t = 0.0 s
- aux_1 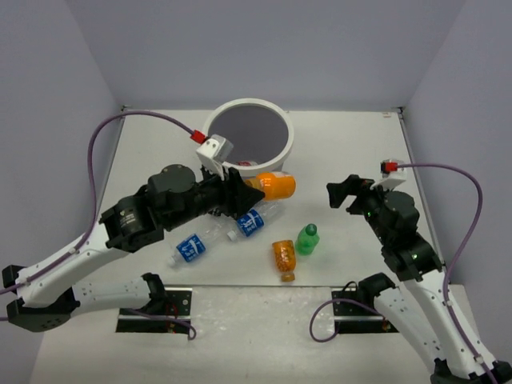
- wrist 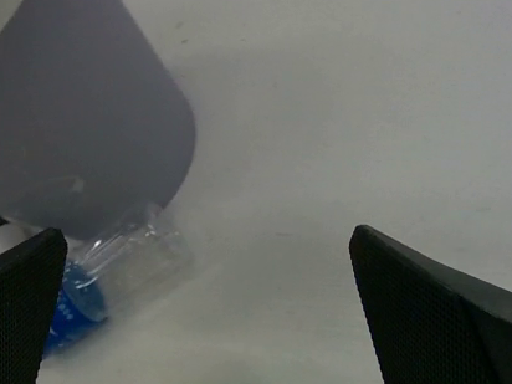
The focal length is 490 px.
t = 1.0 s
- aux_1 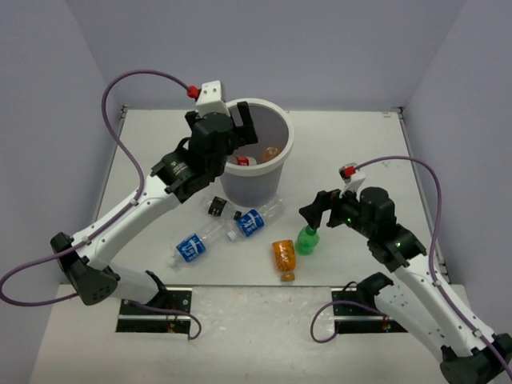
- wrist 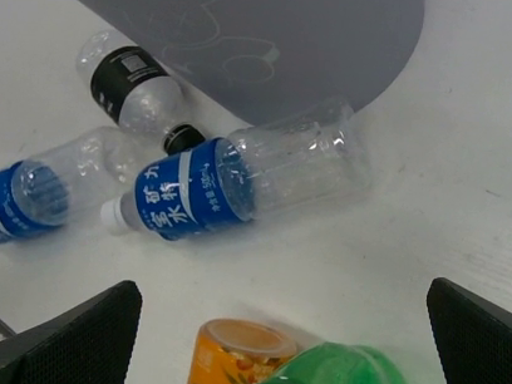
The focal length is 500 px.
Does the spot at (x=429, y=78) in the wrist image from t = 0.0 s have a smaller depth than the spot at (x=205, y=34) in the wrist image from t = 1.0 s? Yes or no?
no
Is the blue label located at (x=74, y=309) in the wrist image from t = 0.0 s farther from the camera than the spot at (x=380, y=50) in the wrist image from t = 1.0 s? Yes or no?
yes
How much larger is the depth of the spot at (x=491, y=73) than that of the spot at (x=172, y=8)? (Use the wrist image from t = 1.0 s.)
103 millimeters
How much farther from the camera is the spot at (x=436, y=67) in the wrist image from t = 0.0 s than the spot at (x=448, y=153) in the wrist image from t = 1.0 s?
92 millimeters
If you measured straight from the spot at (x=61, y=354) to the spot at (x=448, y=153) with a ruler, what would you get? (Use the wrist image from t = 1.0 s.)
295 millimeters
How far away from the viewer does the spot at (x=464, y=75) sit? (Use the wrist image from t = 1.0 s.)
344 millimeters
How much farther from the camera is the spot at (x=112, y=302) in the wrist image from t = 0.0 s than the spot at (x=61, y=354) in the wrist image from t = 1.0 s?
322 millimeters
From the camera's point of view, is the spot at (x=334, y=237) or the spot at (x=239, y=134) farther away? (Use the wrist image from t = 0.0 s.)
the spot at (x=239, y=134)
